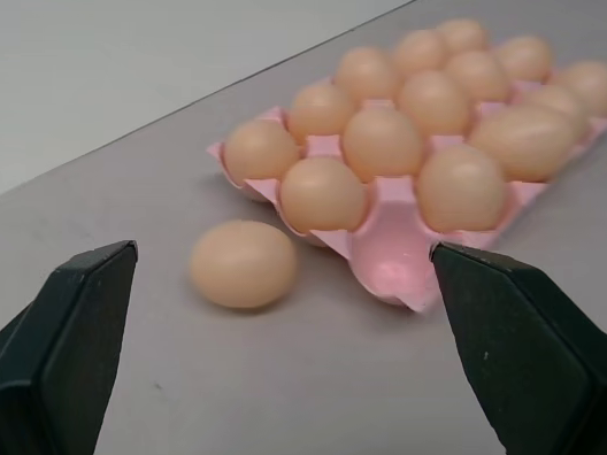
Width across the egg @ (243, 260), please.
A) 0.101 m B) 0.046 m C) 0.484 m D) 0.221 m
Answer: B
